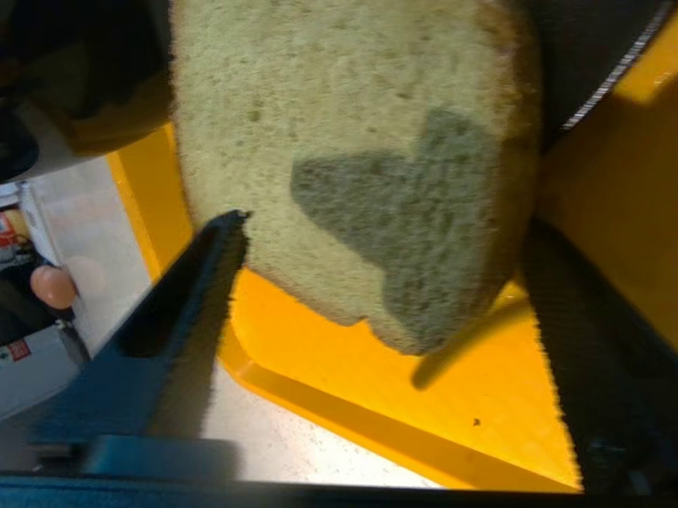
Along the viewing direction, how far away is point (337, 289)?
Depth: 5.5 inches.
Along the viewing direction, how far away is point (161, 378)?
Depth: 2.8 inches.
Along the viewing direction, how far away is point (566, 75)?
Depth: 3.6 inches.
Along the viewing direction, how far away is point (455, 360)?
Depth: 6.4 inches.
Along the viewing direction, how far away is point (299, 249)?
Depth: 5.9 inches.
Along the viewing direction, how far away is point (653, 276)?
Depth: 4.3 inches.
Let me know the depth of point (123, 118).
I'd estimate 7.8 inches.
How far apart are point (337, 289) and point (299, 249) in real space, point to point?
~0.8 inches
